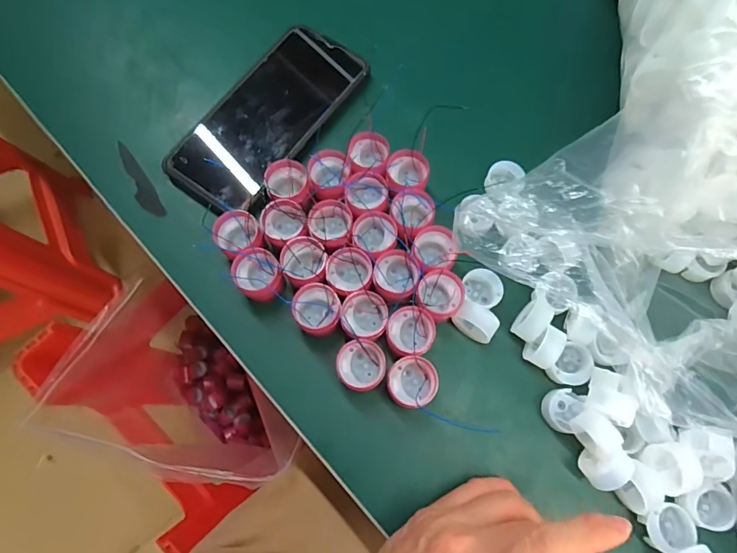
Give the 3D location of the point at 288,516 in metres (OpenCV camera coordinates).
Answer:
(-0.071, 0.213, 0.405)

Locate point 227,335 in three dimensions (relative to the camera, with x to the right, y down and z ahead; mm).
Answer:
(-95, 40, 307)

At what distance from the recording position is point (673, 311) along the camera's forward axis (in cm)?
30.8

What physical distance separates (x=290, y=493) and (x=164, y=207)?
0.897 ft

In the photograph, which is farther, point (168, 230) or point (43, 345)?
point (43, 345)

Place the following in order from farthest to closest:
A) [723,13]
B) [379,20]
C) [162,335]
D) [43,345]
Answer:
[379,20]
[162,335]
[43,345]
[723,13]

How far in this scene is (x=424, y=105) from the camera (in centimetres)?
101.1

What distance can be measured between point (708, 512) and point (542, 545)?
0.140 meters

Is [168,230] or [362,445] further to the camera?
[168,230]

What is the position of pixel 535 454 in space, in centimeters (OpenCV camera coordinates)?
(10.3, 11.0, 28.2)

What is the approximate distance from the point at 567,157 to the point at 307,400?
0.754 ft

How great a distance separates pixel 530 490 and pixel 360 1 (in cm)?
101.0

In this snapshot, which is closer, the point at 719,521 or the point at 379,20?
the point at 719,521

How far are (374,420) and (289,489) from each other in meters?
0.179

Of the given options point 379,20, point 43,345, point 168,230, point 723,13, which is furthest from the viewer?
point 379,20

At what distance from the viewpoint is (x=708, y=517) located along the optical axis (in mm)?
264

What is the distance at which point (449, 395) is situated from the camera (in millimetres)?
292

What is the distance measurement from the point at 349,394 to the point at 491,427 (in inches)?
3.62

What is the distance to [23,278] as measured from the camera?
967 millimetres

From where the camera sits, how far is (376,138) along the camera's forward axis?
12.42 inches

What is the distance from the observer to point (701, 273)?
0.310 metres

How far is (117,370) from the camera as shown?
2.035ft

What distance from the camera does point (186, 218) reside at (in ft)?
1.076
